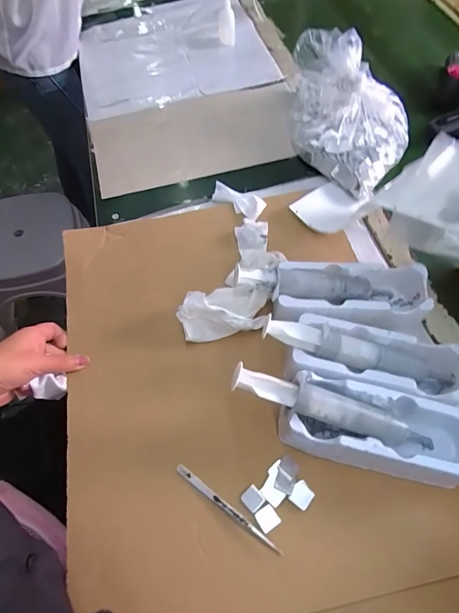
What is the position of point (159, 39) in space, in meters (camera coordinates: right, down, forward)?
(-0.163, -0.617, 0.864)

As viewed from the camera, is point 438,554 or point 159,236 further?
point 159,236

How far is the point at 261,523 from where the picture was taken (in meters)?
0.376

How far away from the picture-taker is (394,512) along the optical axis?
15.03 inches

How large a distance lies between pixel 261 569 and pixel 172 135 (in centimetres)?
69.0

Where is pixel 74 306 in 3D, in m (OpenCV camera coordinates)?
(-0.215, 0.001, 0.506)

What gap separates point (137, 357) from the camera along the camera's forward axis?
48.0cm

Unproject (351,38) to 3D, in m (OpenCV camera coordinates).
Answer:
(0.198, -0.435, 0.619)

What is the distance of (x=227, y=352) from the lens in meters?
0.476

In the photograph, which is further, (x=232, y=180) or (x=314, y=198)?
(x=232, y=180)

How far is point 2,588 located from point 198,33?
1.021 meters

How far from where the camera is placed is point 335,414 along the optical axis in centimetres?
37.7

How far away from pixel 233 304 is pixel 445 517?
312mm

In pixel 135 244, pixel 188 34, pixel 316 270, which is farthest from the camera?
pixel 188 34

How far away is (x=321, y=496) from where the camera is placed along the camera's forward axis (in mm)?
389

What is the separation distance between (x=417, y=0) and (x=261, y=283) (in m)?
0.956

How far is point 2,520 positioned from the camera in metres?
0.247

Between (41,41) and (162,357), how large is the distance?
2.419ft

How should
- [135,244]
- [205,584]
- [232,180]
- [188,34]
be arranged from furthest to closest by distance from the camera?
[188,34] > [232,180] > [135,244] > [205,584]

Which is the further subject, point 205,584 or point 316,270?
point 316,270

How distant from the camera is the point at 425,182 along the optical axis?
18.00 inches

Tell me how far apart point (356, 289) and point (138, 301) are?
0.288 metres

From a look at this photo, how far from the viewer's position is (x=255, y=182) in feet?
2.078
